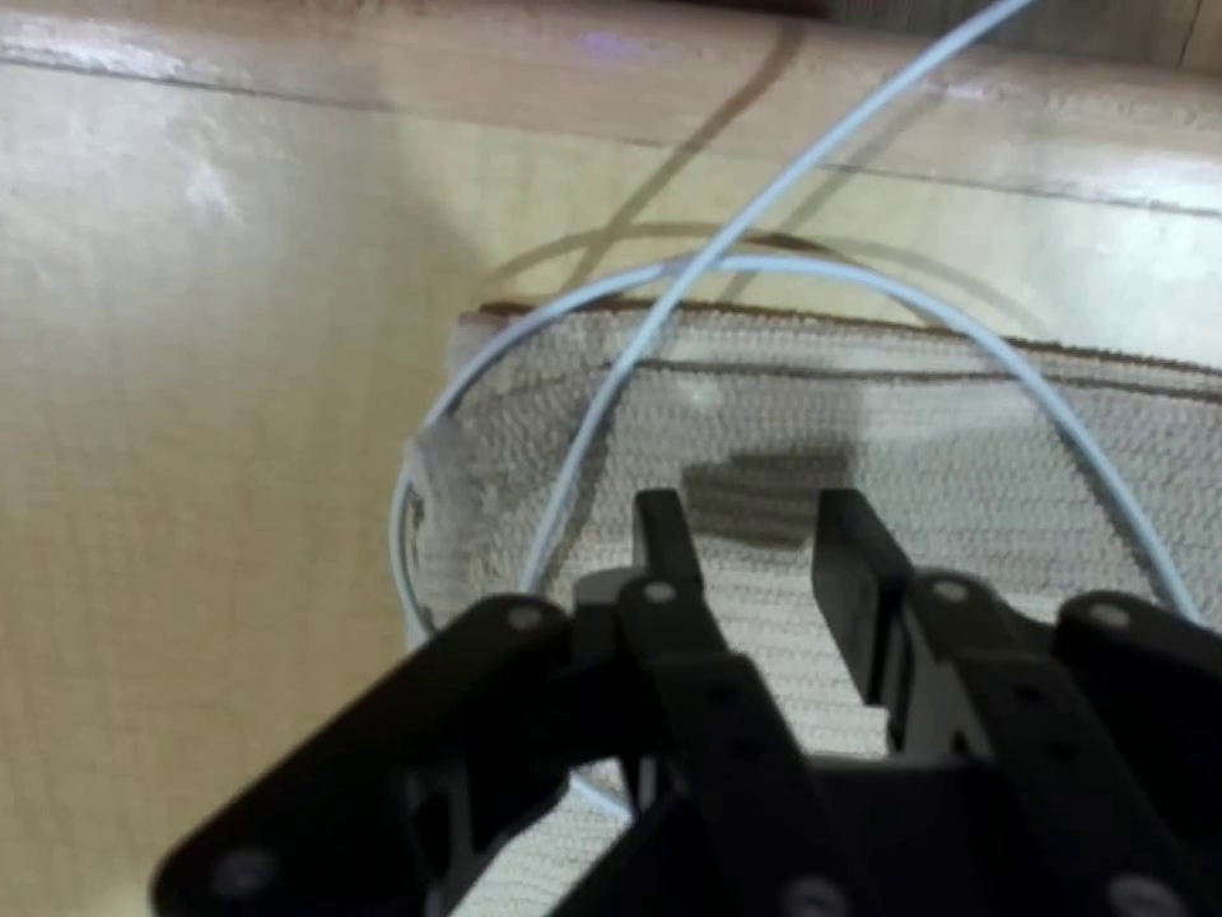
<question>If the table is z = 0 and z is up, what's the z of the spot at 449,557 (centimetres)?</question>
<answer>Its height is 1.8 cm.</answer>
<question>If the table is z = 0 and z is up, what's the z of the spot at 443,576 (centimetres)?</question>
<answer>Its height is 1.7 cm.</answer>
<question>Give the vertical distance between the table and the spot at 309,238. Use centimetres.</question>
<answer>Its height is 0.0 cm.</answer>
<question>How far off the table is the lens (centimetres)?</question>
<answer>The camera is at 18.7 cm.</answer>
